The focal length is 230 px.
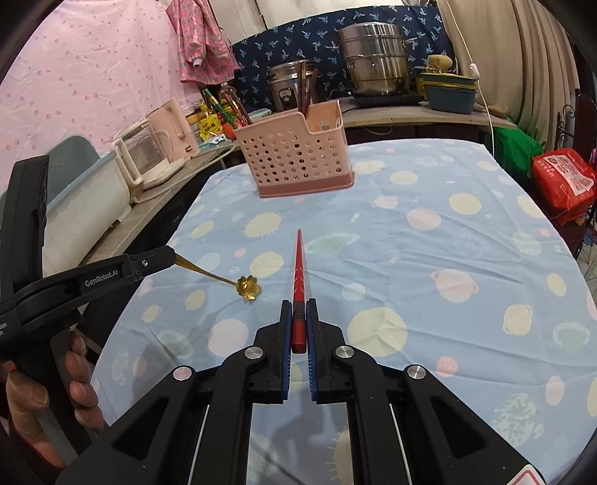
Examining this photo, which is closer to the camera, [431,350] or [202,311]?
[431,350]

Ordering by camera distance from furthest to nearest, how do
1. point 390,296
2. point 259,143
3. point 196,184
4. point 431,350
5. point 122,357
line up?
point 196,184, point 259,143, point 122,357, point 390,296, point 431,350

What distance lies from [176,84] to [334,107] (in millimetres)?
1116

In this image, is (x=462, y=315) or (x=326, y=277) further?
(x=326, y=277)

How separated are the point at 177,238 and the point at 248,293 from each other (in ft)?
0.916

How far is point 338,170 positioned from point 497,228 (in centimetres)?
27.1

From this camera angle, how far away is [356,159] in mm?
461

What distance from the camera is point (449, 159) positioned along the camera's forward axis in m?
0.380

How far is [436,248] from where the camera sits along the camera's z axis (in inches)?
9.28

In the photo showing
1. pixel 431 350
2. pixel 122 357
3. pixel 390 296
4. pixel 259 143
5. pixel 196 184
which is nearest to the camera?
pixel 431 350

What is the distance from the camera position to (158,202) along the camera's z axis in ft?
1.560

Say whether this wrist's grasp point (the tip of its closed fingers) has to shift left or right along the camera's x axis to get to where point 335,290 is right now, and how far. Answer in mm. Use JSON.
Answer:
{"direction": "right", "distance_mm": 36}

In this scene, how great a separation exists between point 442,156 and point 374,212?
25.8 centimetres

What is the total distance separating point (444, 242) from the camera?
23.7 cm

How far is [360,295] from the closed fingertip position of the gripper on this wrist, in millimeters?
112

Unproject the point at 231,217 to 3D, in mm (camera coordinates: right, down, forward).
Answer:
(-130, -63, 425)

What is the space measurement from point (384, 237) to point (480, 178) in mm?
249

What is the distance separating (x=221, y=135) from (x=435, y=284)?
3.046ft

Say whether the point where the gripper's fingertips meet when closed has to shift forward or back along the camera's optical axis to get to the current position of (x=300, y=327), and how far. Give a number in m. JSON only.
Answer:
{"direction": "back", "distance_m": 0.019}

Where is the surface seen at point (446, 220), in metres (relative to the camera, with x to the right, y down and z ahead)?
(0.194, -0.040, 0.261)

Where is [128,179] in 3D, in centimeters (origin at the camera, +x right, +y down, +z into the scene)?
(-53.1, -22.0, 54.5)

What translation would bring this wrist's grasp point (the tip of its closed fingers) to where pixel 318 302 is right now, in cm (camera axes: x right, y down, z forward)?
(1.8, 1.7, 10.4)

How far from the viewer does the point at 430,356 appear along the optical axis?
156 millimetres

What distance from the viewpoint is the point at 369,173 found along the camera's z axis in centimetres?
40.3

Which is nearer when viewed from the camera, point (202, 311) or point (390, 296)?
point (390, 296)

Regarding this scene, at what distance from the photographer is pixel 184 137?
2.237 feet

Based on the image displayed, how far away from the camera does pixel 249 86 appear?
1.102 metres
